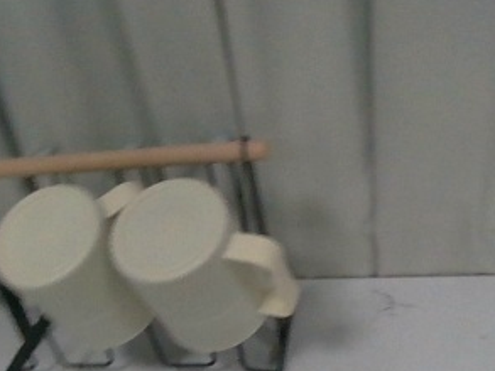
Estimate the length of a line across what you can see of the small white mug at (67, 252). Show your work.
True size: about 10.6 cm
Opposite edges: (62, 184), (74, 337)
Apparent size = sqrt((74 - 62)^2 + (337 - 184)^2) = 153 px
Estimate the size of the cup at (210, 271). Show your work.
True size: about 11.8 cm
Opposite edges: (144, 190), (257, 329)
Apparent size = sqrt((257 - 144)^2 + (329 - 190)^2) = 179 px
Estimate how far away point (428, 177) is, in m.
0.499
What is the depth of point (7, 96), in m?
0.526
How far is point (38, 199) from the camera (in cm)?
43.3
